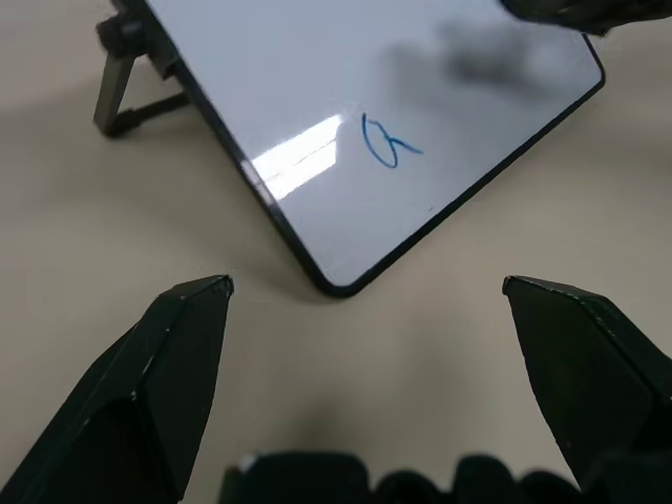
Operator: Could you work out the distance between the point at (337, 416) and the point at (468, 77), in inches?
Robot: Around 7 inches
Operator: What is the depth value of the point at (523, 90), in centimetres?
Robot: Around 23 centimetres
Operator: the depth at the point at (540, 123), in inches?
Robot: Around 9 inches
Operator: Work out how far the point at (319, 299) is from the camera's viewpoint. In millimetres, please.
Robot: Around 175 millimetres
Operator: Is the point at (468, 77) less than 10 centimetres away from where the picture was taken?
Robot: No
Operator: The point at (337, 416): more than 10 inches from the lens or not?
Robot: No
